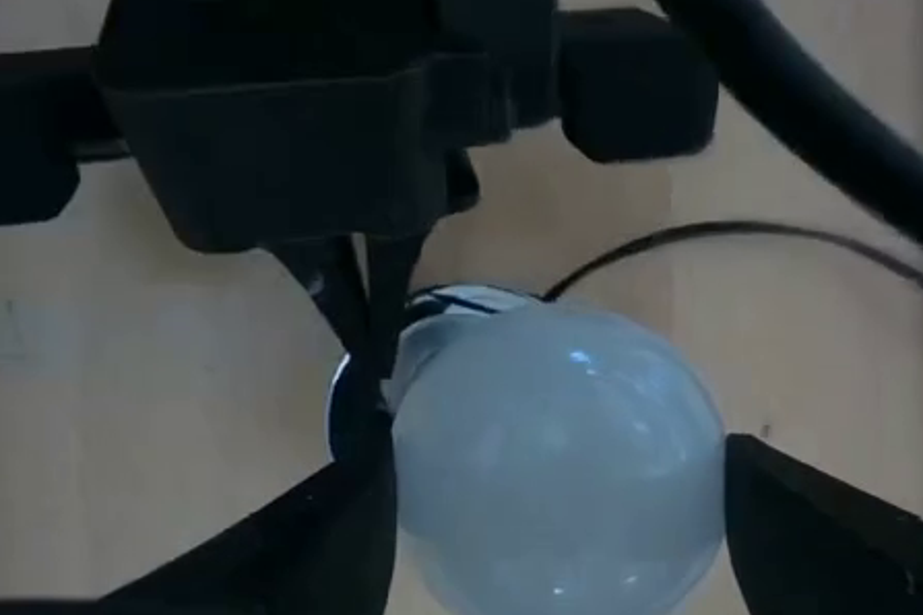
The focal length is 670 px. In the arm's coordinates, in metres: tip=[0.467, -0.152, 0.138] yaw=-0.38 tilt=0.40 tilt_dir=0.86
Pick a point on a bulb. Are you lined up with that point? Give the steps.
Bulb: at (562, 438)
Going straight down, the gripper lands at: (558, 455)
Offset right in the picture ~ 0.000 m
Offset up in the picture ~ 0.002 m
Picture right, in the arm's axes = (cos(yaw), sin(yaw)) = (cos(-0.38), sin(-0.38)) = (0.929, -0.371)
Picture up, in the arm's axes = (-sin(yaw), cos(yaw)) = (0.371, 0.929)
Move = offset right * picture right + offset up * picture up = 0.000 * (0.929, -0.371) + 0.002 * (0.371, 0.929) = (0.001, 0.002) m
Goal = tip + move = (0.467, -0.152) + (0.001, 0.002) = (0.468, -0.150) m
Distance to move = sqrt(0.001**2 + 0.002**2) = 0.002 m
Lined up (within 0.02 m)? 0.002 < 0.02, so yes
